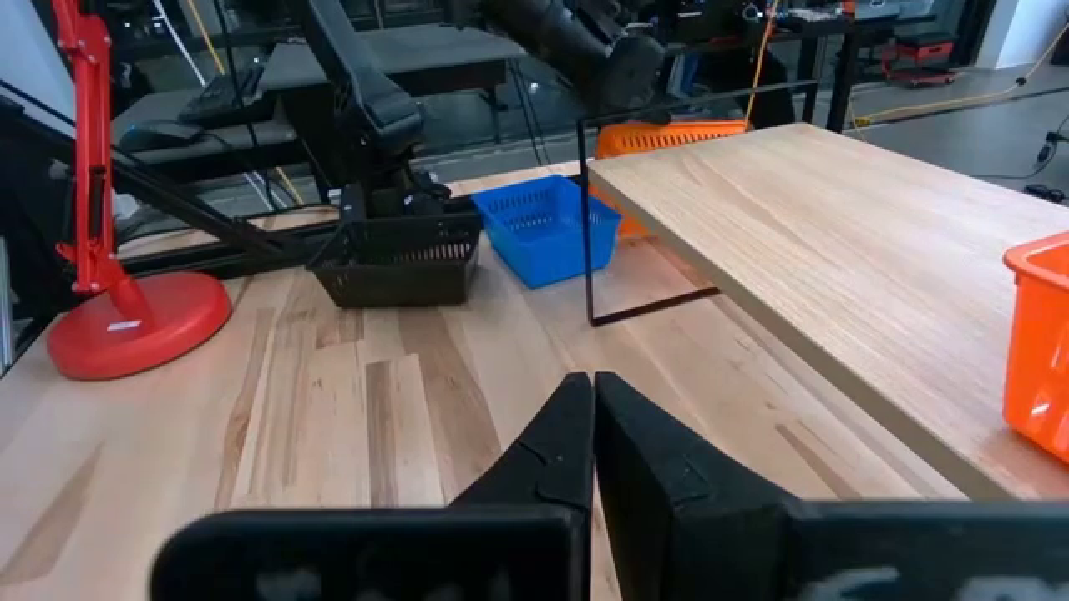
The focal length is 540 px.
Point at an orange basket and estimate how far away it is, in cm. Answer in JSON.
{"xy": [1038, 366], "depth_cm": 15.2}
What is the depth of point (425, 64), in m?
0.926
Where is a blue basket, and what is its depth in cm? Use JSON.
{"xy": [528, 209], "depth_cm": 64.3}
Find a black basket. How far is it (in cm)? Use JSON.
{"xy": [376, 274], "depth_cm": 50.3}
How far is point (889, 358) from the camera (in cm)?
20.1
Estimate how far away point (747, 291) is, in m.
0.248
